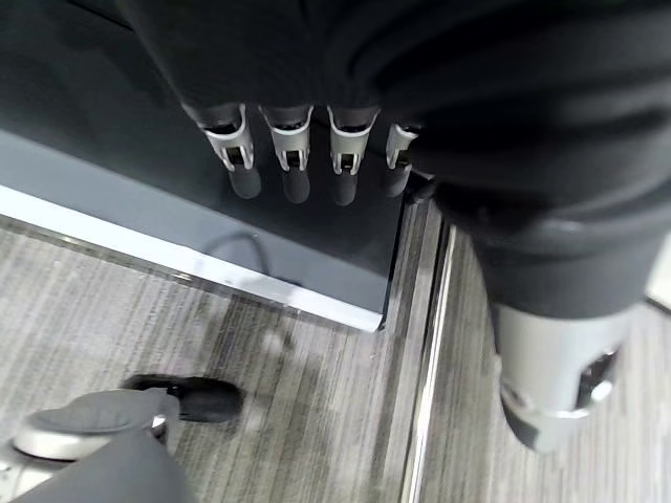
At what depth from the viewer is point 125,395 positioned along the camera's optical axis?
30.9 cm

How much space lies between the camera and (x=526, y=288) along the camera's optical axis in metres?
0.07

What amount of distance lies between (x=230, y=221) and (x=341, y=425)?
0.42 m

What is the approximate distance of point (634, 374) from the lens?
3.268 feet

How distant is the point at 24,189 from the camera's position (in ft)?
1.18

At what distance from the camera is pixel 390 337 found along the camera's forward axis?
2.282 ft

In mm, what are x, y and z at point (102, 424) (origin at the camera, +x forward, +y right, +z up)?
(252, -184, -118)

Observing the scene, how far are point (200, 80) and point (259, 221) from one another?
399 mm

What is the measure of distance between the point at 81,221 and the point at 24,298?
18.8 centimetres

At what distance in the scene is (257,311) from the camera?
58.8 centimetres

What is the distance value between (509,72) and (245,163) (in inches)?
5.11

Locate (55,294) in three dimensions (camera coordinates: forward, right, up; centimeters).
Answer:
(47.5, -41.5, -3.6)

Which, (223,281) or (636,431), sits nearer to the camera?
(223,281)

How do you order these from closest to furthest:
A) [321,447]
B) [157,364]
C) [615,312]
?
[615,312], [157,364], [321,447]

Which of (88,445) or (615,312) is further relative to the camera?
(88,445)

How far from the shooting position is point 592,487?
846 mm

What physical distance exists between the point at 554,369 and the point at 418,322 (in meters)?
0.68

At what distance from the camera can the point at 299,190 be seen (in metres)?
0.21

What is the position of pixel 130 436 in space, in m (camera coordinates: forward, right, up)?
(0.243, -0.156, -0.123)

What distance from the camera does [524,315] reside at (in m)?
0.07

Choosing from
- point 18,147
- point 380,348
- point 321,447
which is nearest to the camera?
point 18,147

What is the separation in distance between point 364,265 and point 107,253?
0.40m

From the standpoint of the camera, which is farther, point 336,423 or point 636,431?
point 636,431
